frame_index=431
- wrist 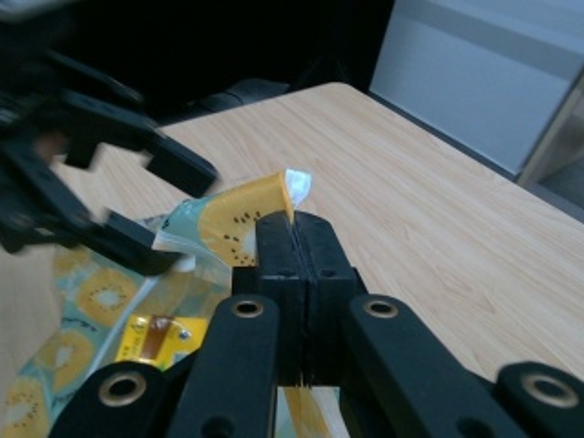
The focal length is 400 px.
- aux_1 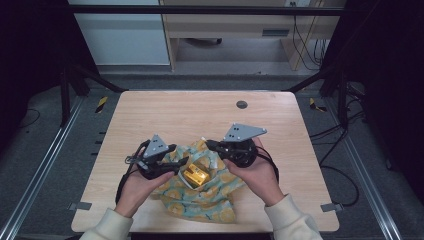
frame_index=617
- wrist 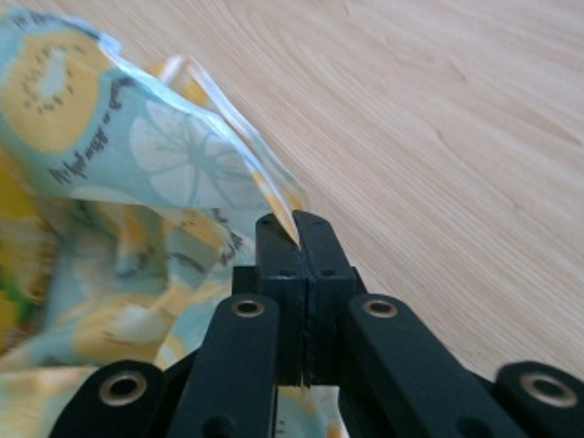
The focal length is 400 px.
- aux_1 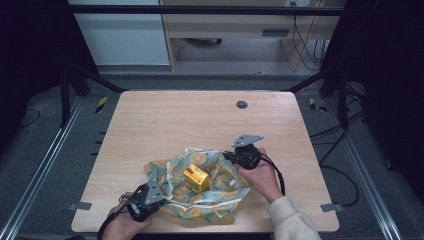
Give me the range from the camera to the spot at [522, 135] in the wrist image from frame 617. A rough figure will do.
0.23 m.
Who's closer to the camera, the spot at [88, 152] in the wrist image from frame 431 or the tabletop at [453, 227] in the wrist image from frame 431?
The spot at [88, 152] in the wrist image from frame 431.
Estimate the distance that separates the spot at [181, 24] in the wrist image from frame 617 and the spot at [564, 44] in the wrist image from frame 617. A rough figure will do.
0.26 m.
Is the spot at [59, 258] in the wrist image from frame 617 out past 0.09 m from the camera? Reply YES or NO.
YES.
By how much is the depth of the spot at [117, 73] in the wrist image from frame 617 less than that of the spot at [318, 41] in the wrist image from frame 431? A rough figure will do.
1.27 m.
